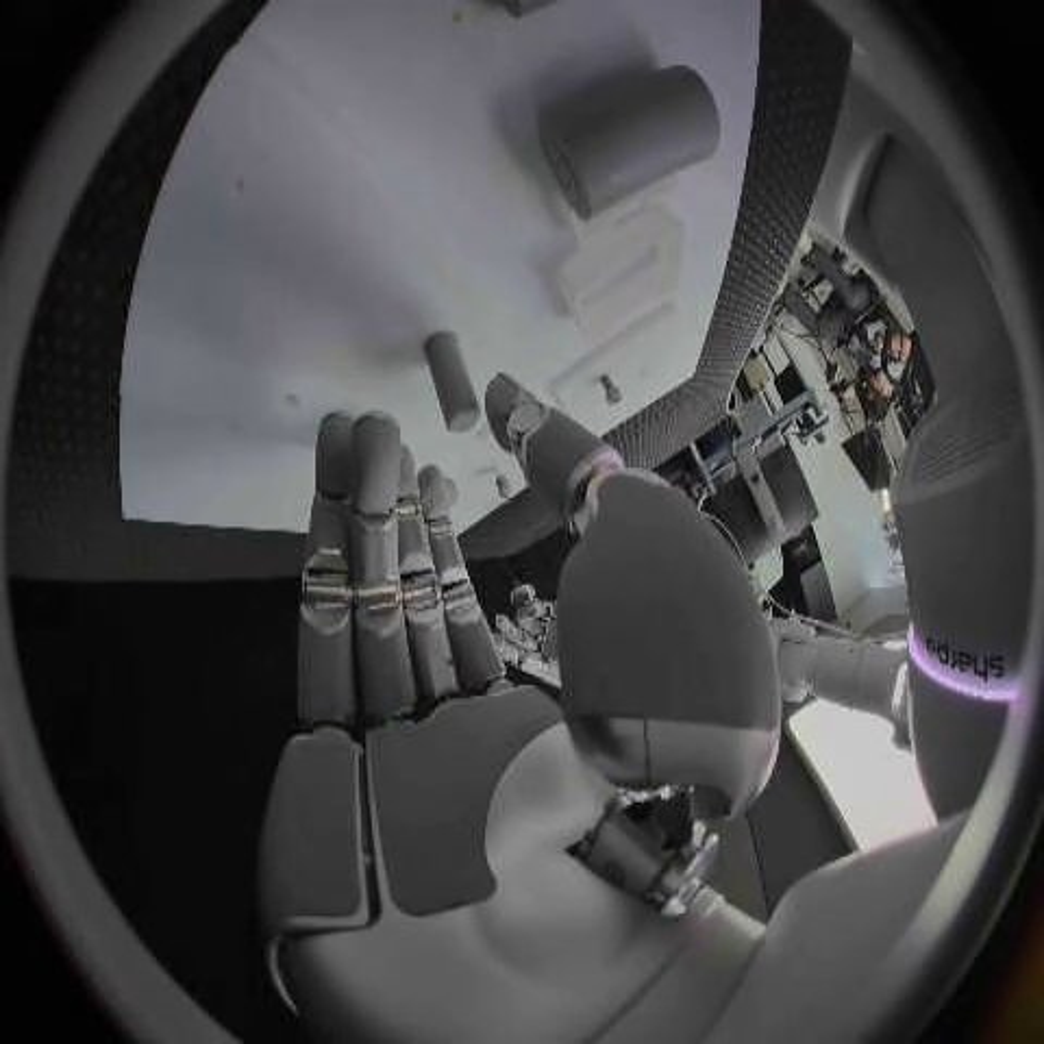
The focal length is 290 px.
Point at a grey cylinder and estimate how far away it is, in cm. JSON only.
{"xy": [444, 357], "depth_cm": 11.8}
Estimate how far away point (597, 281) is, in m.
0.141
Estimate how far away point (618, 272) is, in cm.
14.0
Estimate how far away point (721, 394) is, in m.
0.430
